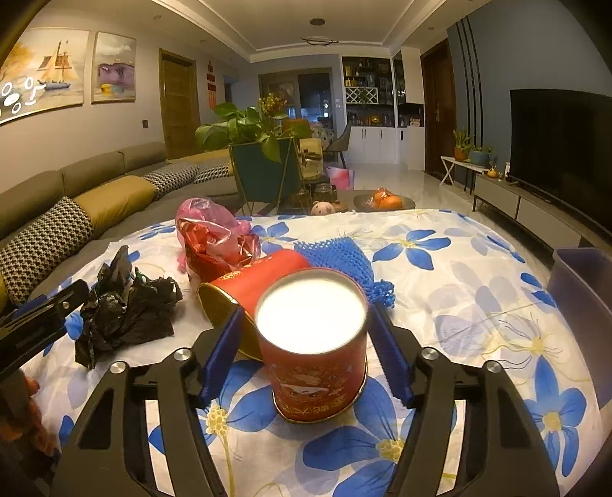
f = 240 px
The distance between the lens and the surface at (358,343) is 0.09 m.
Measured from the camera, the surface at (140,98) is 1.59 m away.
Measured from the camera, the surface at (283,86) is 3.98 m away.
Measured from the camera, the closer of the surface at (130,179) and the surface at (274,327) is the surface at (274,327).
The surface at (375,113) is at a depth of 3.95 m.
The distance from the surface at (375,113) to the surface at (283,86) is 1.94 m.
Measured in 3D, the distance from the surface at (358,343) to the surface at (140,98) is 2.74 m.
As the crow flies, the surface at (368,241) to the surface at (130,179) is 1.75 m.
